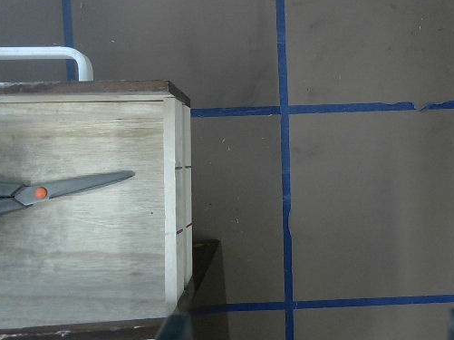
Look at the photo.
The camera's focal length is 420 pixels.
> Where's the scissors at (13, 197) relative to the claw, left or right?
left
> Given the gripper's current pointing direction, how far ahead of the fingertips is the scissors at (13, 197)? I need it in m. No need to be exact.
0.21 m
